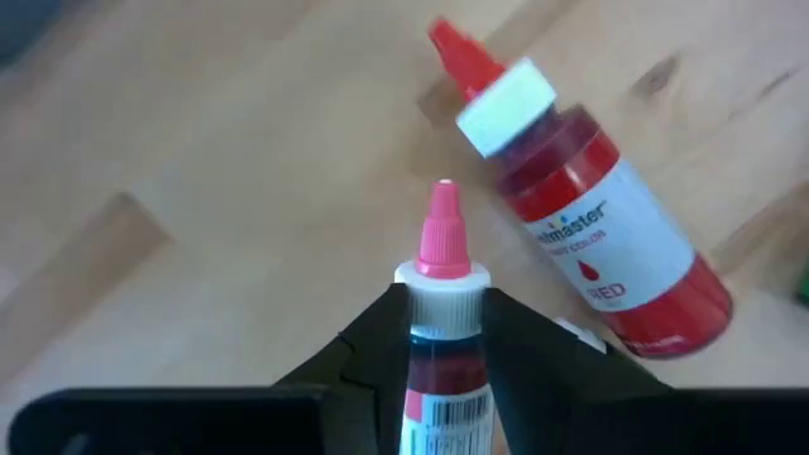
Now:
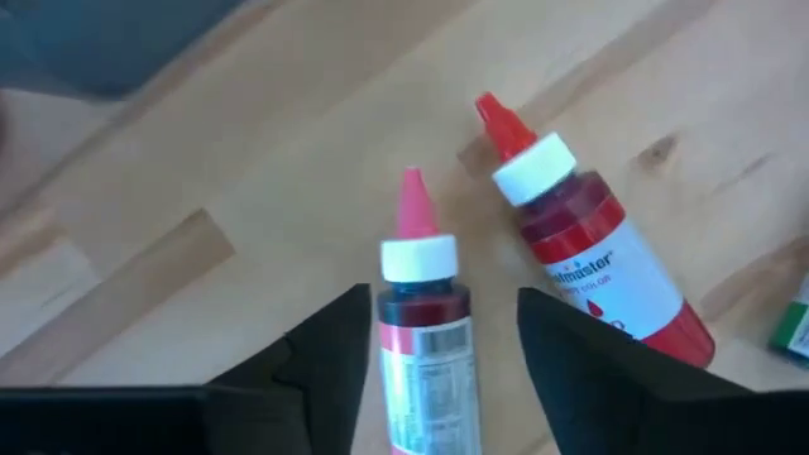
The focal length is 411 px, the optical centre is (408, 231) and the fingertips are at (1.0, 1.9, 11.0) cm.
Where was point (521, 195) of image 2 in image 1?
[491, 141]
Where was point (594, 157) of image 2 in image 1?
[579, 87]
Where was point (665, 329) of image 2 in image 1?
[674, 288]
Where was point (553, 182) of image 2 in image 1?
[527, 122]
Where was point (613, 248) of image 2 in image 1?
[607, 197]
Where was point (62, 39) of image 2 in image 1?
out of view
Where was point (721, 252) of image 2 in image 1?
[736, 192]
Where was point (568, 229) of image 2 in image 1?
[549, 178]
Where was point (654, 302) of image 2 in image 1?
[659, 258]
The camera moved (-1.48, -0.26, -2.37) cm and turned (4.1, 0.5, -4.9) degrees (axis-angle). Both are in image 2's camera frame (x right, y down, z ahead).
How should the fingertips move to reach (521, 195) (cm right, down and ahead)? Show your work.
In image 1: (491, 141)
Lens distortion: small
With the camera's turn undone = (491, 141) rotated by (-4.1, -0.5, 4.9) degrees = (492, 179)
Parallax in x = 492 - 521 = -29 px
Pixels from centre = 492 - 408 = 84 px
Depth = (focal length · move right - pixels from centre · move ahead) / parallax = (411 · (-1.48) - 84 · (-2.37)) / (-29) = (-608.28 - (-199.08)) / (-29) = -409.2 / (-29) = 14.1 cm
Right of the camera = (x - centre x) · depth / focal length = (521 - 408) · 14.1 / 411 = 3.9 cm
Down from the camera = (y - centre y) · depth / focal length = (195 - 231) · 14.1 / 411 = -1.2 cm
Offset = (right, down, depth) - fingertips = (3.9, -1.2, 14.1) - (1.0, 1.9, 11.0) = (2.9, -3.1, 3.1) cm
Would the fingertips close on that exact spot? no
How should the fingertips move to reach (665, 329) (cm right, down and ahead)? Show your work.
In image 1: (674, 288)
Lens distortion: small
With the camera's turn undone = (674, 288) rotated by (-4.1, -0.5, 4.9) degrees = (666, 341)
Parallax in y = 341 - 329 = 12 px
Pixels from centre = 341 - 231 = 110 px
Depth = (focal length · move down - pixels from centre · move ahead) / parallax = (411 · (-0.26) - 110 · (-2.37)) / 12 = (-106.86 - (-260.7)) / 12 = 153.84 / 12 = 12.8 cm
Right of the camera = (x - centre x) · depth / focal length = (665 - 408) · 12.8 / 411 = 8.0 cm
Down from the camera = (y - centre y) · depth / focal length = (329 - 231) · 12.8 / 411 = 3.1 cm
Offset = (right, down, depth) - fingertips = (8.0, 3.1, 12.8) - (1.0, 1.9, 11.0) = (7.0, 1.2, 1.8) cm
Would the fingertips close on that exact spot? no
